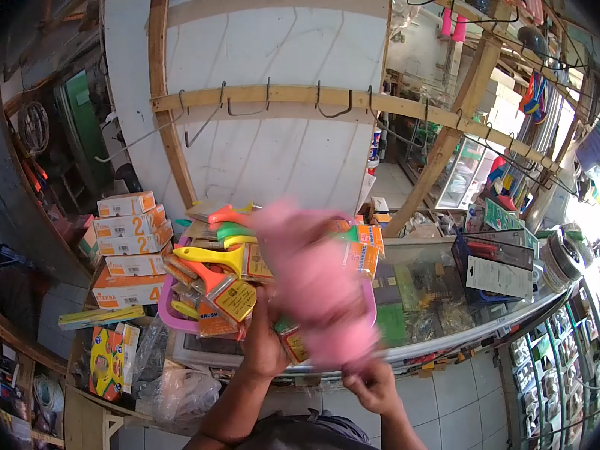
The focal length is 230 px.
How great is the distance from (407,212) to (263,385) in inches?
25.47

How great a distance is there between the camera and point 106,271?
0.530 metres

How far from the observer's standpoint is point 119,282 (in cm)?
49.7

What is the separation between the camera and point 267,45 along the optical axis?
1.224ft

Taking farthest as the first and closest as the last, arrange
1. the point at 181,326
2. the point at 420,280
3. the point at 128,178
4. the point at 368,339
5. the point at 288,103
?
the point at 420,280 > the point at 128,178 > the point at 288,103 > the point at 181,326 > the point at 368,339

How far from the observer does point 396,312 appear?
667 millimetres

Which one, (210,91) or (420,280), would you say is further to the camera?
(420,280)

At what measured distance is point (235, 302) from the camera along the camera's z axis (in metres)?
0.337

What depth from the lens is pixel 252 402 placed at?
0.264m

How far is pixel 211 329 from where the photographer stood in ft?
1.041

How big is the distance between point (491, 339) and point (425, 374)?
472mm

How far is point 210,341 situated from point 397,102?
68.9cm

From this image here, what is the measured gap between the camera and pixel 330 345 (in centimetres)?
24.3

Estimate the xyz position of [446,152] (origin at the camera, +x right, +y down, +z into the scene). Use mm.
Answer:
(414, -208, 533)

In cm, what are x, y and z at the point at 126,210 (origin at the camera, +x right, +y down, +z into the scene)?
(-49.8, -4.6, 52.3)

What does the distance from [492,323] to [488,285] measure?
160 millimetres

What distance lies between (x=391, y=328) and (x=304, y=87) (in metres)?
0.713

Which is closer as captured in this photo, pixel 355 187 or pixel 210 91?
pixel 210 91

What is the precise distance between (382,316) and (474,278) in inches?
12.38

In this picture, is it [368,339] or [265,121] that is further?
[265,121]

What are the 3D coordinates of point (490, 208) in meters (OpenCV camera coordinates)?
(0.575, -0.054, 0.517)

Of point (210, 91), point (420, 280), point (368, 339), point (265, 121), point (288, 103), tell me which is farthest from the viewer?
point (420, 280)

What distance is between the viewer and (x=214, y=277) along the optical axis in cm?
36.2
